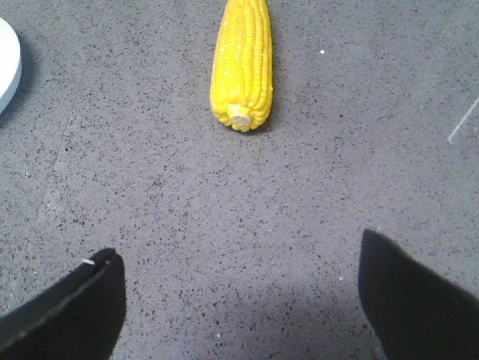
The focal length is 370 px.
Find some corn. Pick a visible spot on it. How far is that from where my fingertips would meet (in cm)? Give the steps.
Where the fingertips would meet: at (246, 272), depth ≈ 11.7 cm
Corn: at (242, 74), depth ≈ 28.8 cm
Ahead = object depth − fingertip depth = 28.8 − 11.7 = 17.1 cm
Right of the fingertips ≈ 0.1 cm
Down from the fingertips ≈ -10.7 cm
Total distance = √(ahead² + right² + down²) = √(17.1² + 0.1² + (-10.7)²) = 20.2 cm
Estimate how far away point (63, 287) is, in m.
0.089
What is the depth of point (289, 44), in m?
0.373
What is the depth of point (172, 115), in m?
0.324
